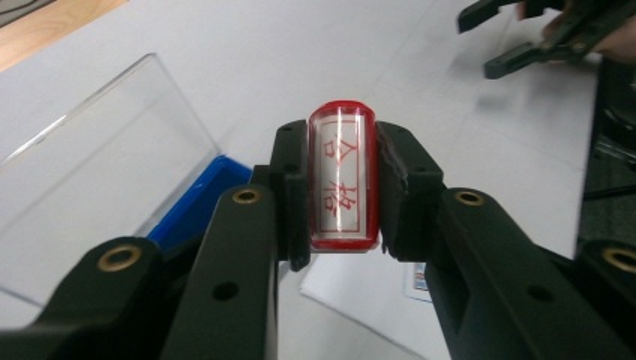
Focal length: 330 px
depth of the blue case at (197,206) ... 22 centimeters
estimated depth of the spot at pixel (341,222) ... 10 centimeters
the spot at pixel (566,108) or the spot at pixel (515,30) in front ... the spot at pixel (566,108)
